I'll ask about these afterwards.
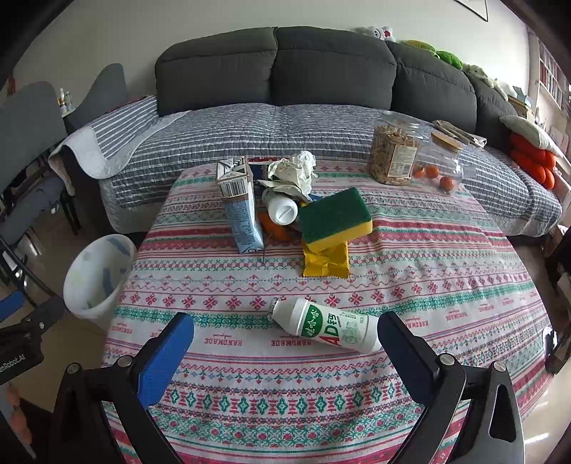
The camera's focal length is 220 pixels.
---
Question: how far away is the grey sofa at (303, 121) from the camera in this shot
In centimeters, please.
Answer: Around 58.5 centimeters

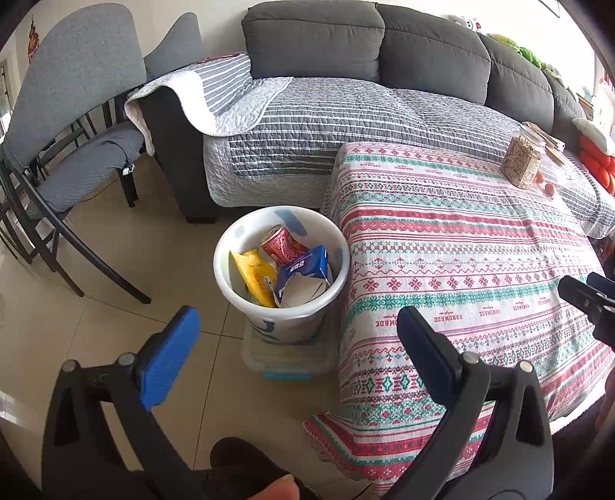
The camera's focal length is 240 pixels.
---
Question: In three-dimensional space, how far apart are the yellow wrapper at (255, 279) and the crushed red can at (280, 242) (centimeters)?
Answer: Around 6.7 centimeters

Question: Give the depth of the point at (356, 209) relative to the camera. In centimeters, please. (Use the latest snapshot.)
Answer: Around 35.2 centimeters

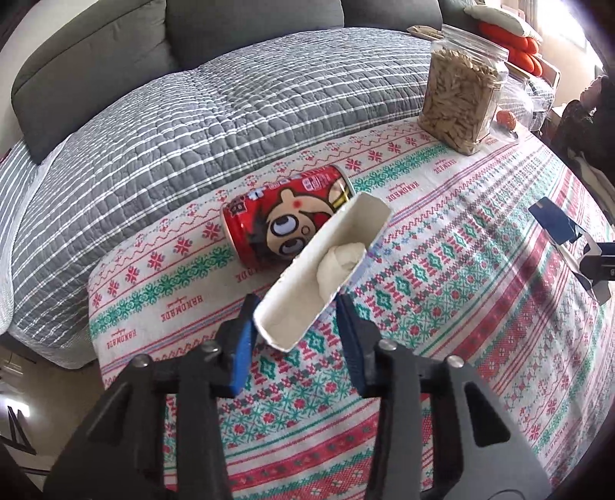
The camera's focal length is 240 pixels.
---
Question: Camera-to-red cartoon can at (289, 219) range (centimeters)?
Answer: Around 14.1 centimeters

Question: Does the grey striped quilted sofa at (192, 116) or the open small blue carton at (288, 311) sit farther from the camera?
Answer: The grey striped quilted sofa

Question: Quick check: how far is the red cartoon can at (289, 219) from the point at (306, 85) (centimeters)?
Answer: Around 20.5 centimeters

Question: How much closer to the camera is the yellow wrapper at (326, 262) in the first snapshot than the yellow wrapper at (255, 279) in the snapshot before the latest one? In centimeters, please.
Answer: 7.7 centimeters

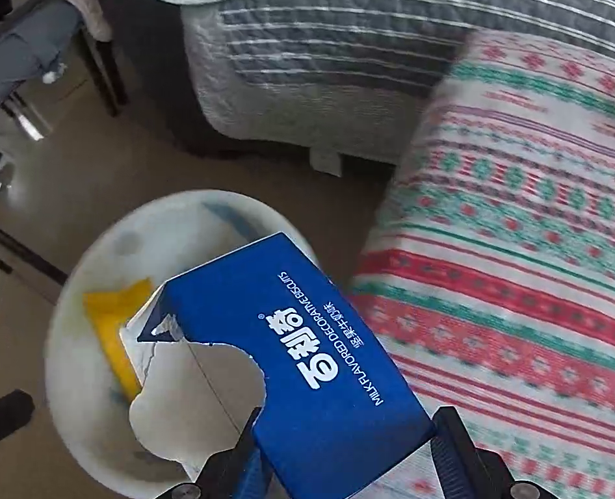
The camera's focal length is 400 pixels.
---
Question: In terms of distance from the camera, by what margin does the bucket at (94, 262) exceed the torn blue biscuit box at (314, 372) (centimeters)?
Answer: Around 14.5 centimeters

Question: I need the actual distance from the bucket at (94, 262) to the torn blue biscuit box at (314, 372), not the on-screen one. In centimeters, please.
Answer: Around 21.0 centimeters

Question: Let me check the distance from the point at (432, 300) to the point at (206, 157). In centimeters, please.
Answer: Around 68.5 centimeters

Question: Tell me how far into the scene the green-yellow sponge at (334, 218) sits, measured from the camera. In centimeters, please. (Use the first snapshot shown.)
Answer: Around 26.1 centimeters

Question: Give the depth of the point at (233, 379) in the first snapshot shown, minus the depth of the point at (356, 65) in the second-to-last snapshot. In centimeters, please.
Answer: -7.9 centimeters

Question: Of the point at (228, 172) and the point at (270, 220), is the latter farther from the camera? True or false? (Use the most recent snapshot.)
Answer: False

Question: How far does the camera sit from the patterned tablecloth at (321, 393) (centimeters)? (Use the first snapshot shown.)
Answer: Around 17.4 centimeters

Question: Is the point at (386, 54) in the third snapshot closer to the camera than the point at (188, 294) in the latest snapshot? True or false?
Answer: False

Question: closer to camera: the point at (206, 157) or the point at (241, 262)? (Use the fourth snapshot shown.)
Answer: The point at (241, 262)

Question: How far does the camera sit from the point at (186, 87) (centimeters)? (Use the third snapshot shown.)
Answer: Around 34.8 centimeters

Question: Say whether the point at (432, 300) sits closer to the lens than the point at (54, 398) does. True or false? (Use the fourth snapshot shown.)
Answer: True

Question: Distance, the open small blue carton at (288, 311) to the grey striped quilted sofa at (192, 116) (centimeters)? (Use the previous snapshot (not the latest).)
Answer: Around 25.1 centimeters

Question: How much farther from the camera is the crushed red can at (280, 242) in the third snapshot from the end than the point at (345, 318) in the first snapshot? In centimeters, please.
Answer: 16.8 centimeters

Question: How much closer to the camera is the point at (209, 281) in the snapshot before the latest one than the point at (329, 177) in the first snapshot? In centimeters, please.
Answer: 26.5 centimeters

